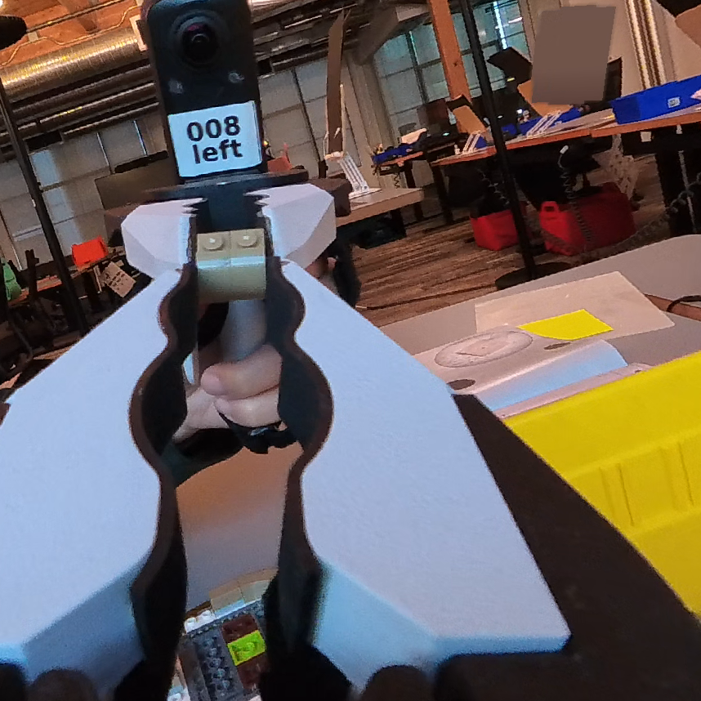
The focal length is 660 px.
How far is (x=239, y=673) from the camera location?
28.7 centimetres

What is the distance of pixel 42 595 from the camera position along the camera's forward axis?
64 mm

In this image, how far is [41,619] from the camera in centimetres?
6.2

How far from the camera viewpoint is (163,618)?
0.239 ft

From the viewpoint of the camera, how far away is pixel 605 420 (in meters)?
0.252

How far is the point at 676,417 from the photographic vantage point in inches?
10.17

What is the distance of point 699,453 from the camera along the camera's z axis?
0.261m

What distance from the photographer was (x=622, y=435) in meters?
0.254

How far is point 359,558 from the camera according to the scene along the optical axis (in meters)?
0.074
